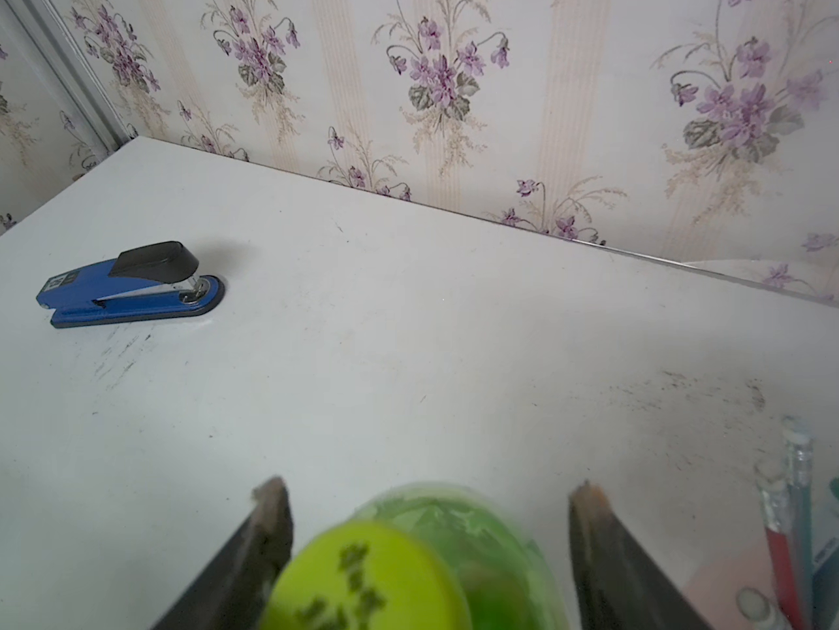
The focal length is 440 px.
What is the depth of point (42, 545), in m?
0.285
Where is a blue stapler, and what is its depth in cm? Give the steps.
Pixel: (145, 285)
Endpoints: (126, 251), (133, 320)
Size in pixels = √((133 − 126)² + (320 − 251)²) = 69 px
Real size ≈ 6.1 cm
Distance from the camera = focal length × real size / size in pixels = 440 × 6.1 / 69 = 38.9 cm
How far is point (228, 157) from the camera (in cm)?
56.2
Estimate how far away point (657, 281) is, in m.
0.370
